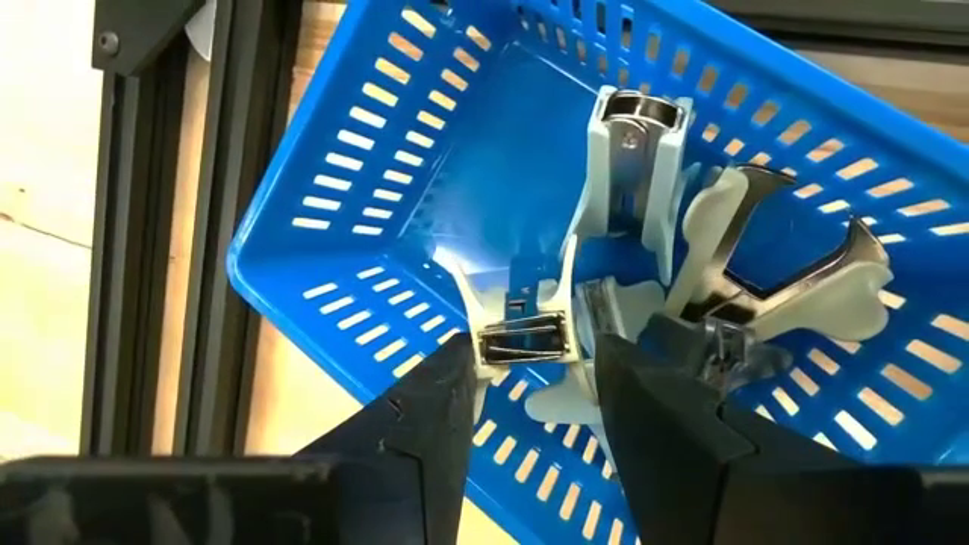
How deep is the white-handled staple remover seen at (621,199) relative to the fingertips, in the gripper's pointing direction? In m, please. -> 0.025 metres.
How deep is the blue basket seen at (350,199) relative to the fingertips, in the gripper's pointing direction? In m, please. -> 0.050 metres.
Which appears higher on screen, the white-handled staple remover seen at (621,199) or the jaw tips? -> The white-handled staple remover seen at (621,199).
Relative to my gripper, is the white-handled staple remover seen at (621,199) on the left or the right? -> Right.
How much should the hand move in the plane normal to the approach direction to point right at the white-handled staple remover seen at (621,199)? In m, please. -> 0.023 metres right, 0.032 metres up.
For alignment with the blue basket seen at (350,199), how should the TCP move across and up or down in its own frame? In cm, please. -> 5.2 centimetres left, 2.7 centimetres up.
